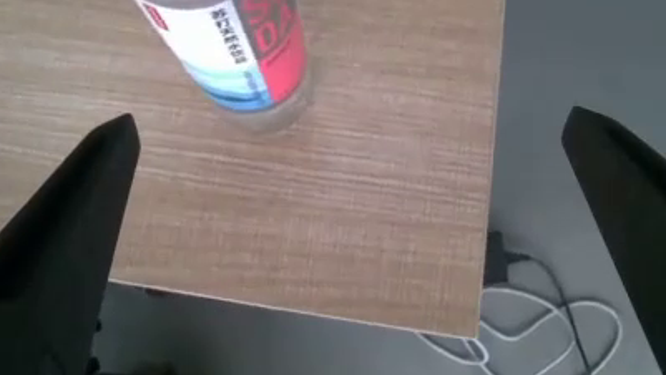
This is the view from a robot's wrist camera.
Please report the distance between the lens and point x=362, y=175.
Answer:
~30.3cm.
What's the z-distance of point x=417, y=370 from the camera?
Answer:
~98.0cm.
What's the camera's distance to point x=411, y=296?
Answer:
~29.2cm.
